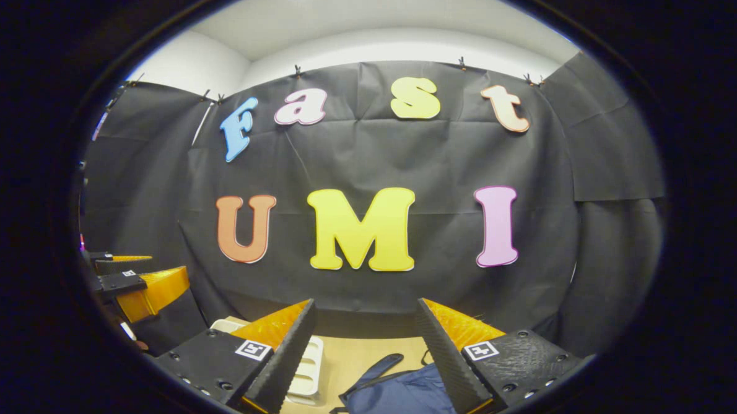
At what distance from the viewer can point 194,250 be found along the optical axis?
59.9 centimetres

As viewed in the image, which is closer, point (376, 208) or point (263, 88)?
point (376, 208)

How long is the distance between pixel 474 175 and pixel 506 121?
0.295 meters

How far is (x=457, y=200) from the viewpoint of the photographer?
60.8cm

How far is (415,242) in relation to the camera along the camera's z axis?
2.043 ft

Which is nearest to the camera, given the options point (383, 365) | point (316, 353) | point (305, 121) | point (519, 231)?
point (316, 353)

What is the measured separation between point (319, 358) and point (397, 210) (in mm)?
530

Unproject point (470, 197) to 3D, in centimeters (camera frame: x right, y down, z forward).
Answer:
(32.7, -4.5, 59.8)

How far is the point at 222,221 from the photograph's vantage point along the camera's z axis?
2.136 feet

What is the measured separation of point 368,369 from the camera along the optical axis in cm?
44.7

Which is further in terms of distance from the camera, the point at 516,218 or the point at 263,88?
the point at 263,88

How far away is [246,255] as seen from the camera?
66.3cm

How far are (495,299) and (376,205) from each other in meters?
0.582

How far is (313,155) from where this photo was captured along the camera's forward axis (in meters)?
0.697

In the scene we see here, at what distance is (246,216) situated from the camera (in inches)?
27.11

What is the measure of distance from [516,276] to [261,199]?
0.997 meters

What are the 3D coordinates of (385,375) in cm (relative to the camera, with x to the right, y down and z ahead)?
(5.8, 56.1, 40.1)

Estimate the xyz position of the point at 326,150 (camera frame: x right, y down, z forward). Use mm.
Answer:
(-144, -230, 690)

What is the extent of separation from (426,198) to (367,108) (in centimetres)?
42.5

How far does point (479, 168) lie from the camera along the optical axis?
1.953 feet

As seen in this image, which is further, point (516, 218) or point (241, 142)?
point (241, 142)

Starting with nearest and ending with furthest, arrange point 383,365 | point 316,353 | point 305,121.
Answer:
point 316,353
point 383,365
point 305,121

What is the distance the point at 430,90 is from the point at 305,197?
25.87 inches
